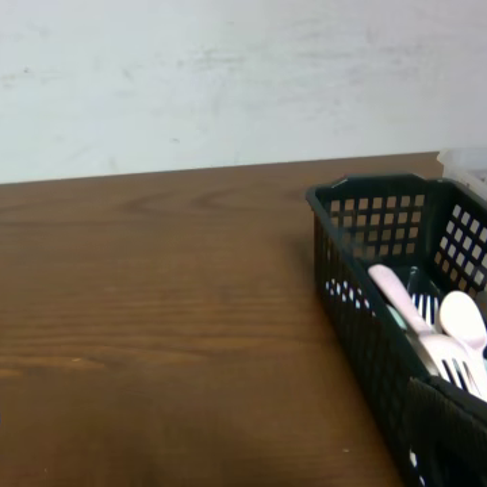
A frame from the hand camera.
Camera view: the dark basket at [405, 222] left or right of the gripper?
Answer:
right
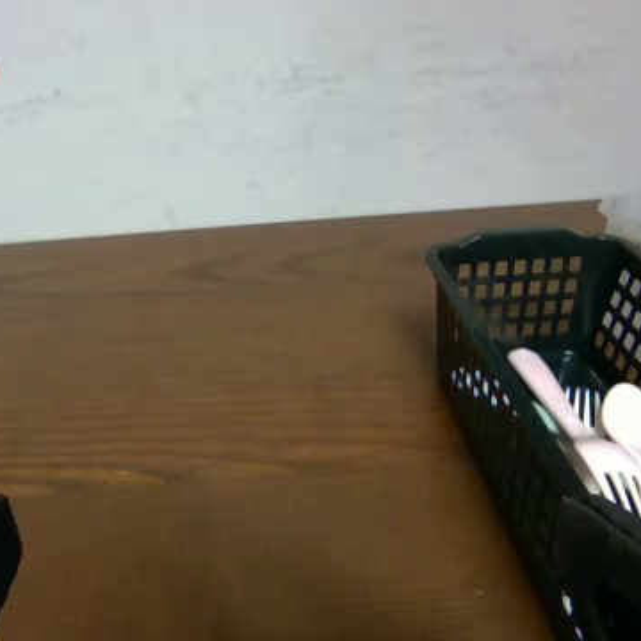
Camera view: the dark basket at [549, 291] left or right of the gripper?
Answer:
right
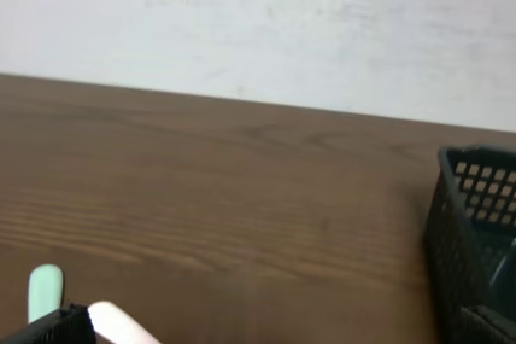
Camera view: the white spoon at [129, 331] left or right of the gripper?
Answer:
left
